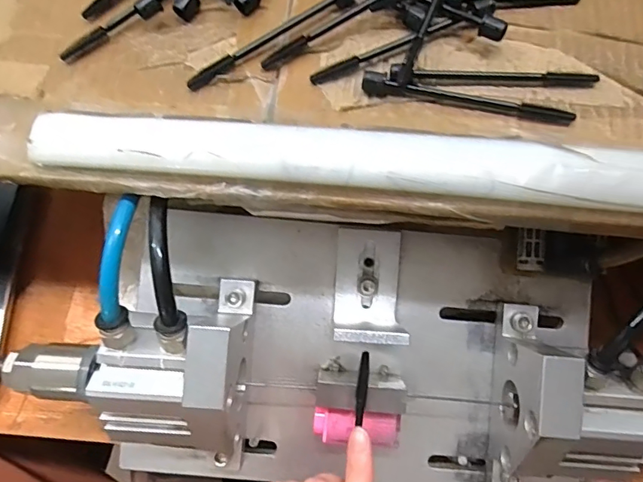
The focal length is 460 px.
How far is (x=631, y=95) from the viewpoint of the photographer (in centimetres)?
21.7

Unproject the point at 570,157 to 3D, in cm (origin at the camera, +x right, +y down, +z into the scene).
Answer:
(10.7, -3.6, 19.5)

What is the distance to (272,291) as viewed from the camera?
0.932 ft

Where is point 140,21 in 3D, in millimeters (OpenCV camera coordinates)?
(-95, -115, 249)

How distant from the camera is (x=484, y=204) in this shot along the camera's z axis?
0.204 meters

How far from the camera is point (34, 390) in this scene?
0.246 meters

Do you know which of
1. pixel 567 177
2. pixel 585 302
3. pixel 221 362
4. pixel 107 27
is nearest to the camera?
pixel 567 177

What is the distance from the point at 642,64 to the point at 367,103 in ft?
0.455

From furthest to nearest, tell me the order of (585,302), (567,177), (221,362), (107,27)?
1. (585,302)
2. (107,27)
3. (221,362)
4. (567,177)

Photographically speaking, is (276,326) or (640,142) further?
(276,326)

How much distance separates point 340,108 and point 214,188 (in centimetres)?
7.1

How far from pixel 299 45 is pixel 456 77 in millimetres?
80

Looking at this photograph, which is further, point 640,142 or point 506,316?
point 506,316

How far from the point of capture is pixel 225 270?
292 mm

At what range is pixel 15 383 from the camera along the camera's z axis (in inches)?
9.70

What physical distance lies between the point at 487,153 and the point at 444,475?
0.196m

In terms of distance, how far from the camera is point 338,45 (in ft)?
0.779

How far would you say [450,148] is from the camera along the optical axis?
0.200 metres

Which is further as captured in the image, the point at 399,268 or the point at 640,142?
the point at 399,268

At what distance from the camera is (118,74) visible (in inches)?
9.44

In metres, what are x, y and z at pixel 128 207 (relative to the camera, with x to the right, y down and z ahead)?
(-0.091, -0.016, 0.224)

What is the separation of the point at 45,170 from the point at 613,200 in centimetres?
25.3

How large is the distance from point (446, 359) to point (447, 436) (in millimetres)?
46
